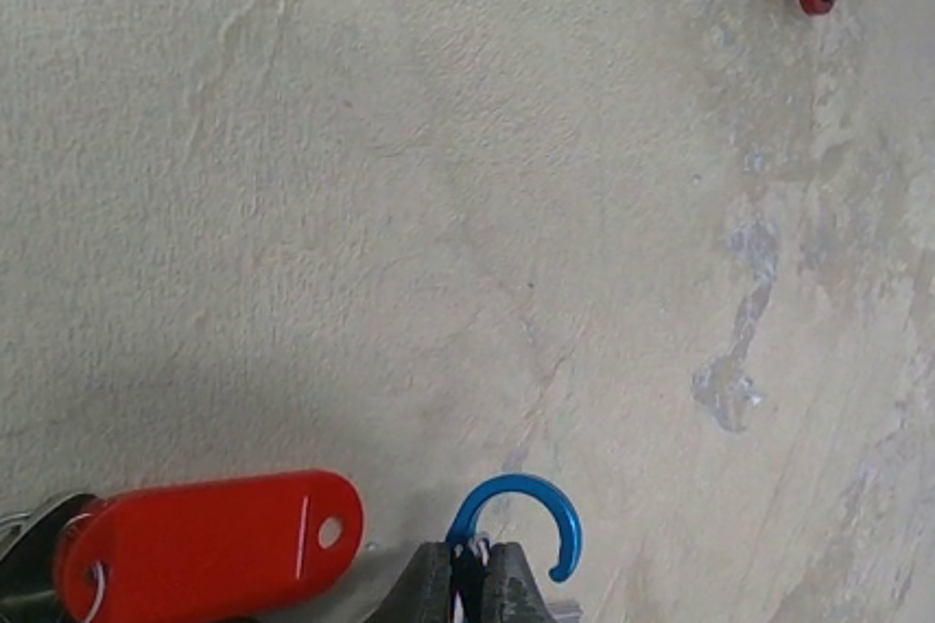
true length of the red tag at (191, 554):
49 millimeters
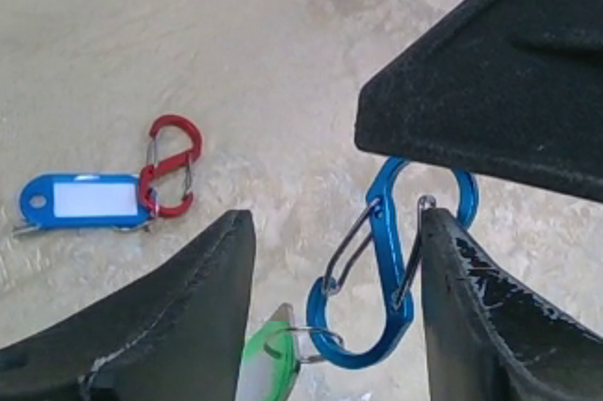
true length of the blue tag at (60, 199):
42 millimeters
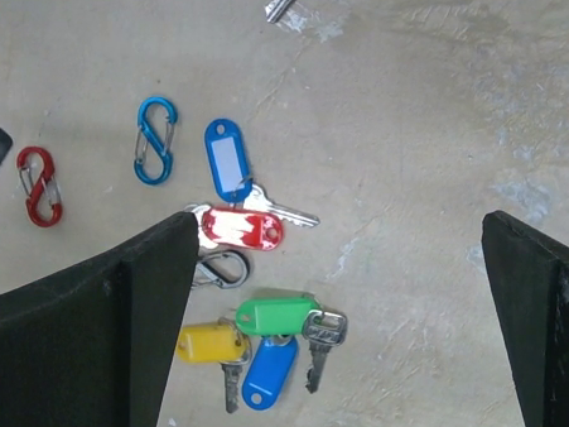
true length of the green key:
41 millimeters
